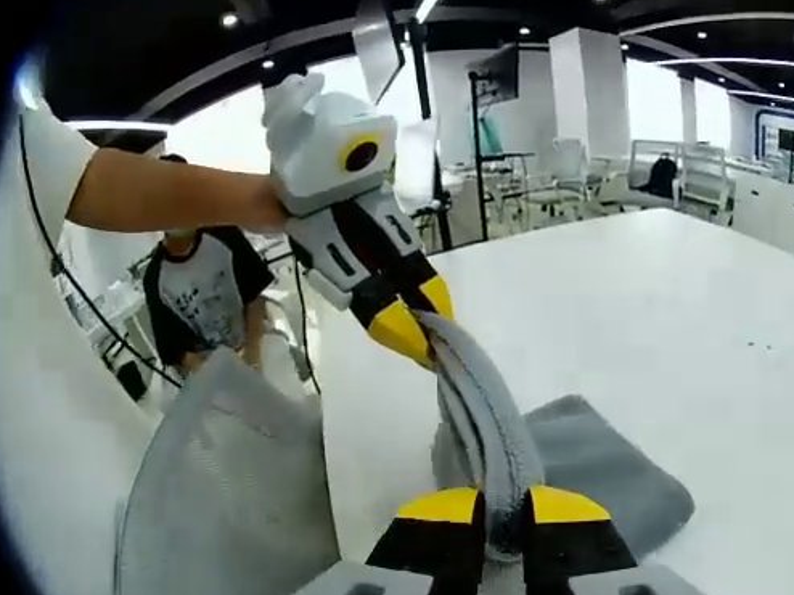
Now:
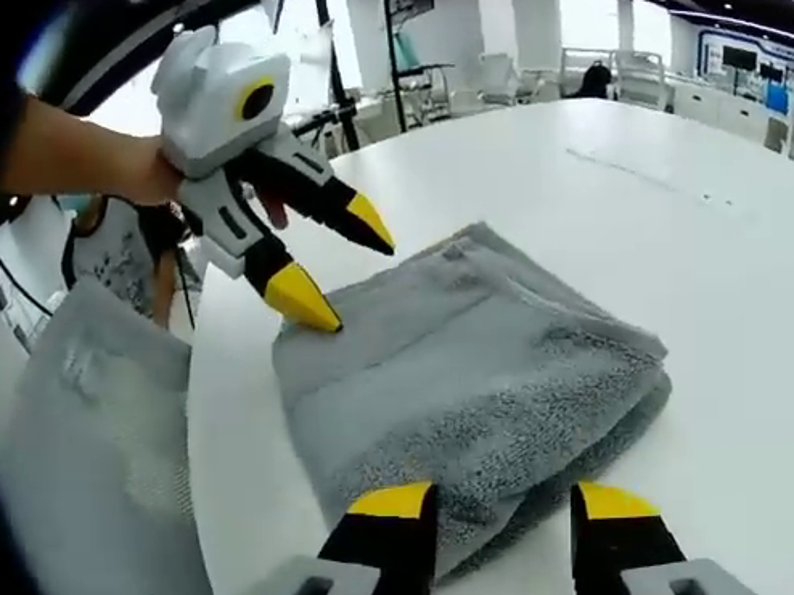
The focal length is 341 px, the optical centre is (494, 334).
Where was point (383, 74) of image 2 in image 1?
[465, 152]
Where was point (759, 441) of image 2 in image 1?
[749, 544]
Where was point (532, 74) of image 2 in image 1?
[602, 162]
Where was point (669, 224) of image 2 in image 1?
[719, 376]
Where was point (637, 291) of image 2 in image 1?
[687, 439]
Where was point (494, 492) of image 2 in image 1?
hidden
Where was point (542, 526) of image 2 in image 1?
hidden
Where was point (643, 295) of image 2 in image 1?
[691, 442]
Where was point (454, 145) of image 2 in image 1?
[547, 267]
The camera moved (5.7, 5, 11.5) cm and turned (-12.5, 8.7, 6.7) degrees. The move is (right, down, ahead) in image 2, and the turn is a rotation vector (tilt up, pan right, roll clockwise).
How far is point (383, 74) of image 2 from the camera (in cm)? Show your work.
In image 1: (465, 152)
Lens distortion: too large to triangulate
Estimated depth ≈ 337.7 cm
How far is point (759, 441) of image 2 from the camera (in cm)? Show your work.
In image 1: (749, 544)
Lens distortion: too large to triangulate
Estimated depth ≈ 14.4 cm
